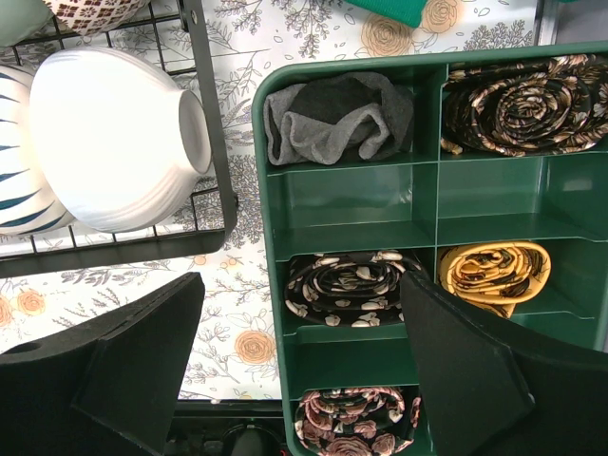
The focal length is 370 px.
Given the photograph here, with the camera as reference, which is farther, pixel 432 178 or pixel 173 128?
pixel 432 178

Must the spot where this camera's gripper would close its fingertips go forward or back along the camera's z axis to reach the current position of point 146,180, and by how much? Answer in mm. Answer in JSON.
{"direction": "forward", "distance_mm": 64}

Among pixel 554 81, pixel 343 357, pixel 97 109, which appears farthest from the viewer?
pixel 343 357

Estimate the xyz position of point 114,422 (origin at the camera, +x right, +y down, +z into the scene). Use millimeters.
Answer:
(-42, 42, 81)

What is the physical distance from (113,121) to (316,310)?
190 millimetres

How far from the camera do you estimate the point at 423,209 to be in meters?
0.29

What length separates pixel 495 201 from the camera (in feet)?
1.05

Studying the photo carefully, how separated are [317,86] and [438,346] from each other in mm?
187

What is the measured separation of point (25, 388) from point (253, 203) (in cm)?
27.5

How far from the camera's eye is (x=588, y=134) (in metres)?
0.24

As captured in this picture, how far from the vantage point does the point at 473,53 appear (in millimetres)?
211

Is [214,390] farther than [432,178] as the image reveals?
Yes

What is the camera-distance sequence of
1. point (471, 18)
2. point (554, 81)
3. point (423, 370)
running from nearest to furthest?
point (423, 370) → point (554, 81) → point (471, 18)

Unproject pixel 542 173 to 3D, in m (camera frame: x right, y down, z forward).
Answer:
(0.199, -0.049, 0.308)

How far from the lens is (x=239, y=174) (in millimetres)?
319

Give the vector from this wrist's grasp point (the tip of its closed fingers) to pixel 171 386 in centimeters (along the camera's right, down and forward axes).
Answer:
(-4.0, 2.8, -3.5)

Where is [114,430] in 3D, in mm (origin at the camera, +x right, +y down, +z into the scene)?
(-42, 44, 81)

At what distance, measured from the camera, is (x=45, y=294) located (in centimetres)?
35.6

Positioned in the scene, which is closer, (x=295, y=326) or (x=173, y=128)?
(x=173, y=128)

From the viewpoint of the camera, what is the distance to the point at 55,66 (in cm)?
19.7

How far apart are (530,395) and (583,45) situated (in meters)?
0.23

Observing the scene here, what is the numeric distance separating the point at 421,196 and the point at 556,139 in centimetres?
9.6

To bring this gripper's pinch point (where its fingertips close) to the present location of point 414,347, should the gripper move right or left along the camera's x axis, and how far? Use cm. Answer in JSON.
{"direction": "right", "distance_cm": 4.0}

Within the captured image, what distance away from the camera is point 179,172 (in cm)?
22.7

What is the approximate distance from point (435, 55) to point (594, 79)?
11.2 cm

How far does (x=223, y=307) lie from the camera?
0.36 metres

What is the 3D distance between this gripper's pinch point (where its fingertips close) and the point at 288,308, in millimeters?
139
